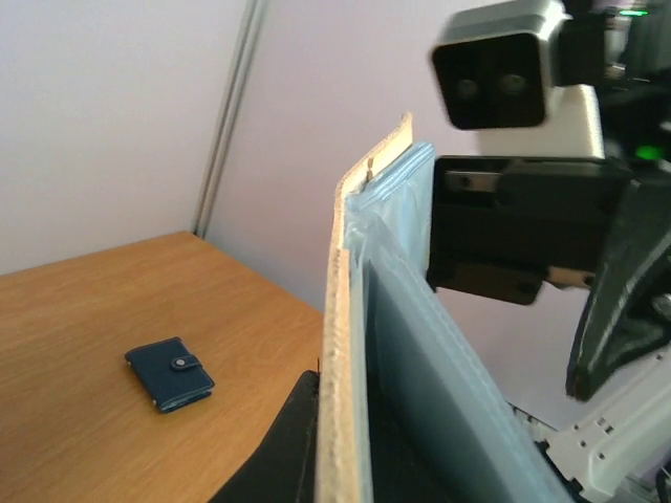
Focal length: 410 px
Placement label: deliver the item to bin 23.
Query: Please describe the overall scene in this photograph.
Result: The photograph shows a wooden surface in front of plain, pale walls or panels, with a small dark item lying on it. In the foreground are a light blue, sheet-like piece with a tan edge and black mechanical robot parts. Part of a white robotic structure is also visible at the lower right.
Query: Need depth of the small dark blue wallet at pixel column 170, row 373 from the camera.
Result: 53.3 cm
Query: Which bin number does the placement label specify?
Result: Bin 23.
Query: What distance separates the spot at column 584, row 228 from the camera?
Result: 16.7 cm
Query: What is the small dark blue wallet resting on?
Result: The small dark blue wallet is resting on the wooden surface.
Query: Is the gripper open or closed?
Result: It cannot be determined clearly.
